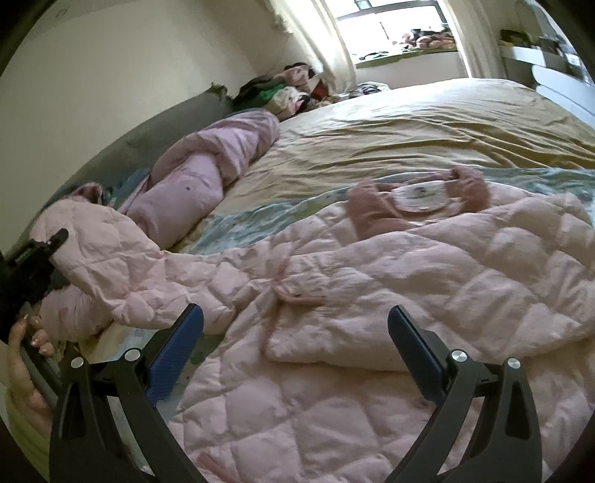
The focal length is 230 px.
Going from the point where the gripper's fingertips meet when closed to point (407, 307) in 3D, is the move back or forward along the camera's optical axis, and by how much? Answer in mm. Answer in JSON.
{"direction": "forward", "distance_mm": 52}

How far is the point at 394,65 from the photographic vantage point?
1.681 m

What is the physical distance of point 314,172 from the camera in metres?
0.618

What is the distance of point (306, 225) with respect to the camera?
1.280 ft

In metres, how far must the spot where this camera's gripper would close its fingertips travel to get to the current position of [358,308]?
0.103

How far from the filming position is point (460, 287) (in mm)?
168

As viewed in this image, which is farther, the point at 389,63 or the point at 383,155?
the point at 389,63

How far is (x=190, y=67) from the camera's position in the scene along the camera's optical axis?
1514mm

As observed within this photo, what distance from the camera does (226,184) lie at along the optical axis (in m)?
0.883

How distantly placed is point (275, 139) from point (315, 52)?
5.120 feet

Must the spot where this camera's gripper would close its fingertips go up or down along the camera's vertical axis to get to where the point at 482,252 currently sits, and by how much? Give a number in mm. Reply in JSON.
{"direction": "up", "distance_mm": 28}

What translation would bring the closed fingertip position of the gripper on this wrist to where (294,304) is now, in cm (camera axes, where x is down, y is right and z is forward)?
(3.5, -0.3, 13.5)

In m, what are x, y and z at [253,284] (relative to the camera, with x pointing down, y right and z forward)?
(0.060, -0.063, 0.332)

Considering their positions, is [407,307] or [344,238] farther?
[344,238]

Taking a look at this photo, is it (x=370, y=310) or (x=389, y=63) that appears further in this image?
(x=389, y=63)

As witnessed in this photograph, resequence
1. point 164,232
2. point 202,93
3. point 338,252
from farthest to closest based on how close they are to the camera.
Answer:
1. point 202,93
2. point 164,232
3. point 338,252

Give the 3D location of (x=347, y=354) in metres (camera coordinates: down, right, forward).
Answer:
(0.098, 0.046, 0.184)

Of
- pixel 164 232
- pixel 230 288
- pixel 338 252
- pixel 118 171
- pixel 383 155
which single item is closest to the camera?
pixel 338 252

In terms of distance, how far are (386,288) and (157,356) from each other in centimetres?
19.9

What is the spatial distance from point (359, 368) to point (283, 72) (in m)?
2.270

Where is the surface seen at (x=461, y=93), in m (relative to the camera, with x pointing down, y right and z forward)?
(-0.683, 0.747, 0.649)

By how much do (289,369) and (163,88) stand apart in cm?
214.6

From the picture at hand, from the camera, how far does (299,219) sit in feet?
1.500

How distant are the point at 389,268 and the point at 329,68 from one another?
7.857ft

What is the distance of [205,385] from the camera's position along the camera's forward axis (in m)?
0.232

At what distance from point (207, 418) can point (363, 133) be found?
833 millimetres

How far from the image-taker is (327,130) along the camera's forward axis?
34.50 inches
